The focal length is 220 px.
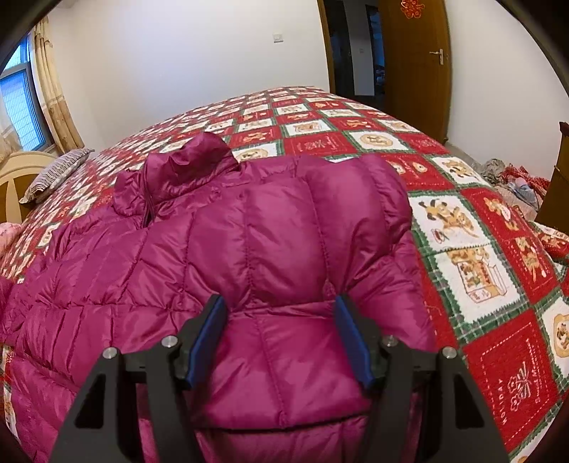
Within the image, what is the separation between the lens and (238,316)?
109 millimetres

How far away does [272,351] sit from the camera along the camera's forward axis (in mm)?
89

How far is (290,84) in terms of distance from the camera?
1.543 metres

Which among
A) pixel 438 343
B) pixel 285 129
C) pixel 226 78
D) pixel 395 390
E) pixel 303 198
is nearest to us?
pixel 395 390

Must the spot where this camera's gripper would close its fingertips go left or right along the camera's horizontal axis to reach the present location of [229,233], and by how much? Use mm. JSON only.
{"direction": "left", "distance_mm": 29}

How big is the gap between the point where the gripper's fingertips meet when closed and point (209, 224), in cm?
6.6

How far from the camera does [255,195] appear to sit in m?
0.136

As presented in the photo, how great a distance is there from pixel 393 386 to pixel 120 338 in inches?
5.20

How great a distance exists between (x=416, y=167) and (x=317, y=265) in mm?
167

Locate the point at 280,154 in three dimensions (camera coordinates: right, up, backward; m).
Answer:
(0.003, 0.101, -0.237)

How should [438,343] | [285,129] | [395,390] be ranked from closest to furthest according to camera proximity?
[395,390], [438,343], [285,129]

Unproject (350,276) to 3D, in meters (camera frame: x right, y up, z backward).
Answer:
(0.037, -0.018, -0.108)

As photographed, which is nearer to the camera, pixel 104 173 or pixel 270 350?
pixel 270 350

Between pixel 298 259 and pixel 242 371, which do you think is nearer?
pixel 242 371

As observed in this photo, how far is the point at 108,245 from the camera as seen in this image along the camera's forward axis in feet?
0.501

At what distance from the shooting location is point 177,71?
126.4 cm

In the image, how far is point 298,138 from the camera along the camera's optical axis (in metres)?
0.268

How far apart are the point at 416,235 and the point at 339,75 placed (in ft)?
11.811

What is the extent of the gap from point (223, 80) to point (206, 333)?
199.8 cm

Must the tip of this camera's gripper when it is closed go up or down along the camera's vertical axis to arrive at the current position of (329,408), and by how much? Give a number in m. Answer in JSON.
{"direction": "down", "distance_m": 0.027}

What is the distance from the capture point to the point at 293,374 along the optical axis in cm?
7.9

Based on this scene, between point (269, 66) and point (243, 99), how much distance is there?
3.628 ft

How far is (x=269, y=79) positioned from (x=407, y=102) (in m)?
1.353

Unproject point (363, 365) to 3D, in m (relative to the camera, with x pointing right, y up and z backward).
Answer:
(0.029, -0.042, -0.062)

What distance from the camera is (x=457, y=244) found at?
0.355 feet

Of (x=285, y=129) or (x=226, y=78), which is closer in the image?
(x=285, y=129)

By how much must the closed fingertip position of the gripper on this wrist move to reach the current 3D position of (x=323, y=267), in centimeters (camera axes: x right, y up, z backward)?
(2.2, 2.3, 1.7)
